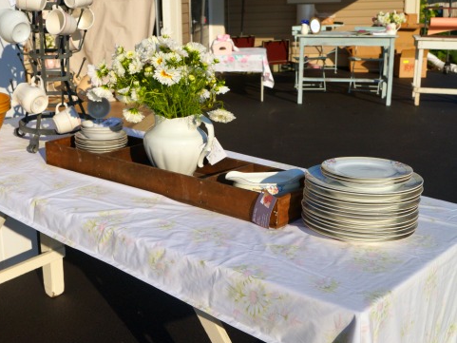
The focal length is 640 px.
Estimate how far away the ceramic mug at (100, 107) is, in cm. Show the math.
Opposite edges: (87, 108), (110, 108)
Real size: about 8.8 cm
Size in the image = 110 - 87 = 23 px
Distance = focal length * real size / size in the image = 640 * 8.8 / 23 = 244.9 cm
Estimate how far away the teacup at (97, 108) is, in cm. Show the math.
Opposite edges: (87, 108), (110, 108)
Real size: about 8.8 cm
Size in the image = 110 - 87 = 23 px
Distance = focal length * real size / size in the image = 640 * 8.8 / 23 = 244.9 cm
